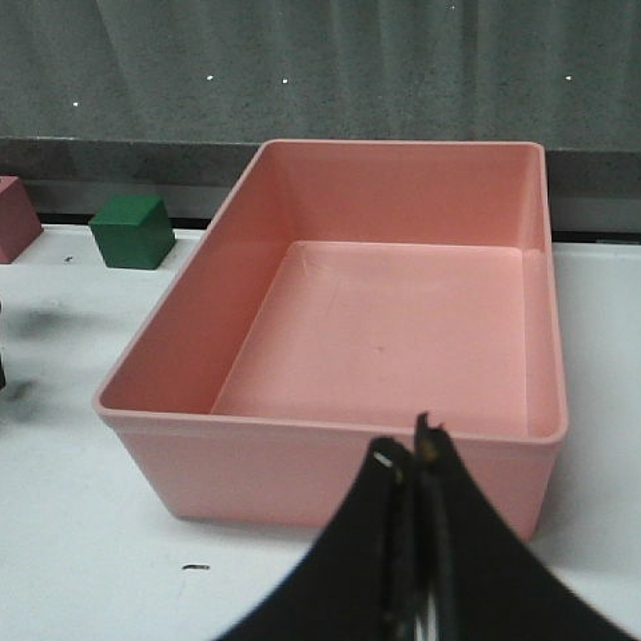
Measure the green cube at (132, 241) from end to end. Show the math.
Physical size ≈ 6.6 cm
Endpoints: (132, 195), (132, 267)
Apparent size = 267 - 195 = 72 px
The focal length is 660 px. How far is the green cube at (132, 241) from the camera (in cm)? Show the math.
Distance = focal length · physical size / apparent size = 660 · 6.6 / 72 = 60.5 cm
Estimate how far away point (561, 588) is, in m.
0.07
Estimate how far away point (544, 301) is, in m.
0.41
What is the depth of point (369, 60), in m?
0.75
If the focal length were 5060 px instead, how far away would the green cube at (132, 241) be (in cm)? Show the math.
Distance = focal length · physical size / apparent size = 5060 · 6.6 / 72 = 463.8 cm
